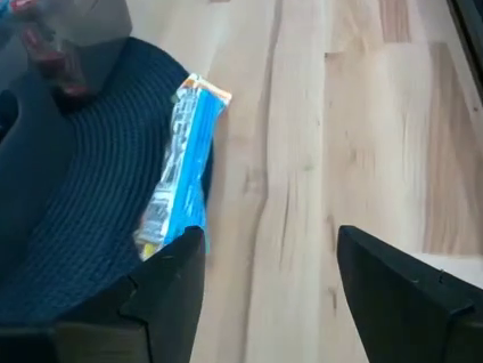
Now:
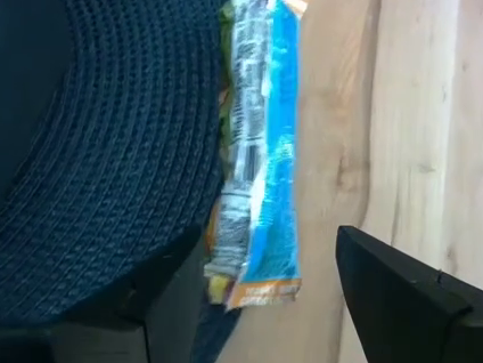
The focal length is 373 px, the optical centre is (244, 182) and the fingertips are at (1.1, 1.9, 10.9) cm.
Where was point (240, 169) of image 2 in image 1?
[164, 177]
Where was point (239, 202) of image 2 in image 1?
[162, 195]
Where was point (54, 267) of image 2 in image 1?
[57, 269]
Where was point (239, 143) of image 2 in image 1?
[167, 164]
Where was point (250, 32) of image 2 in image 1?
[182, 107]
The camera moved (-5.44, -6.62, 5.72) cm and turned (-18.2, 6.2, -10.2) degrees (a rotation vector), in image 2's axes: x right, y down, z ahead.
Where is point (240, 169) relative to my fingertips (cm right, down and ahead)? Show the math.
Match in image 1: (164, 177)
Lens distortion: small
Corrected for the turn = (164, 177) rotated by (18.2, -6.2, 10.2) degrees = (127, 32)
Disparity in y = 32 − 169 = -137 px
Pixels from centre = 32 − 182 = -150 px
Depth = (focal length × move down − pixels from centre × move ahead) / disparity = (373 × (-6.62) − (-150) × 5.72) / (-137) = (-2469.26 − (-858)) / (-137) = -1611.26 / (-137) = 11.8 cm
Right of the camera = (x − centre x) × depth / focal length = (240 − 244) × 11.8 / 373 = -0.1 cm
Down from the camera = (y − centre y) × depth / focal length = (169 − 182) × 11.8 / 373 = -0.4 cm
From the fingertips = (right, down, depth) − fingertips = (-0.1, -0.4, 11.8) − (1.1, 1.9, 10.9) = (-1.2, -2.3, 0.9) cm
Between the fingers? no
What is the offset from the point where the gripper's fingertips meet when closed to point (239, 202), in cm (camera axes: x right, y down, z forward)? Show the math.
Match in image 1: (162, 195)
Lens distortion: small
Corrected for the turn = (162, 195) rotated by (18.2, -6.2, 10.2) degrees = (123, 52)
Disparity in y = 52 − 202 = -150 px
Pixels from centre = 52 − 182 = -130 px
Depth = (focal length × move down − pixels from centre × move ahead) / disparity = (373 × (-6.62) − (-130) × 5.72) / (-150) = (-2469.26 − (-743.6)) / (-150) = -1725.66 / (-150) = 11.5 cm
Right of the camera = (x − centre x) × depth / focal length = (239 − 244) × 11.5 / 373 = -0.2 cm
Down from the camera = (y − centre y) × depth / focal length = (202 − 182) × 11.5 / 373 = 0.6 cm
From the fingertips = (right, down, depth) − fingertips = (-0.2, 0.6, 11.5) − (1.1, 1.9, 10.9) = (-1.3, -1.3, 0.6) cm
Between the fingers? maybe
